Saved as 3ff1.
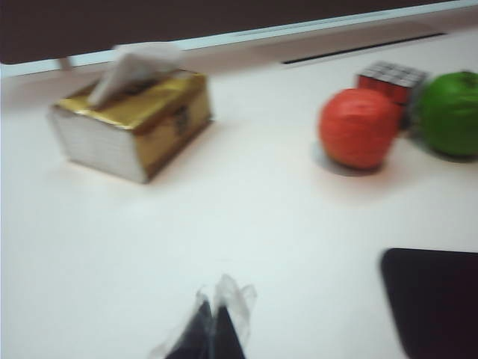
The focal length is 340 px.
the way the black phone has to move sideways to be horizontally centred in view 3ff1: left.
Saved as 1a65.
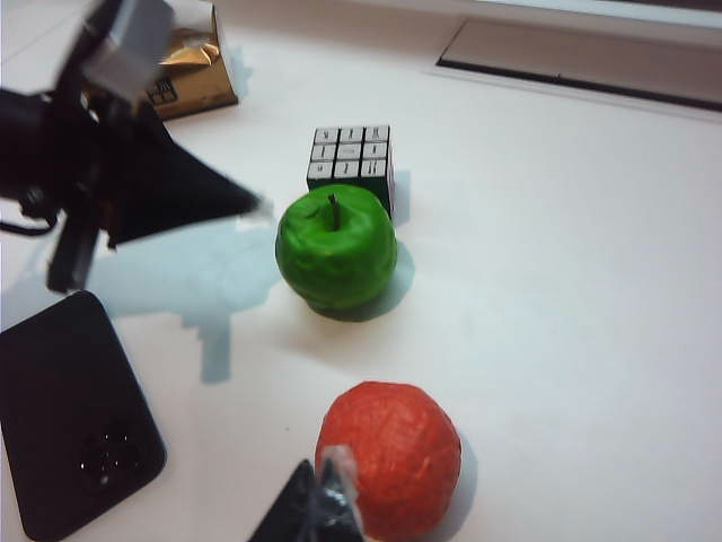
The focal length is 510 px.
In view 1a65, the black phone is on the left.
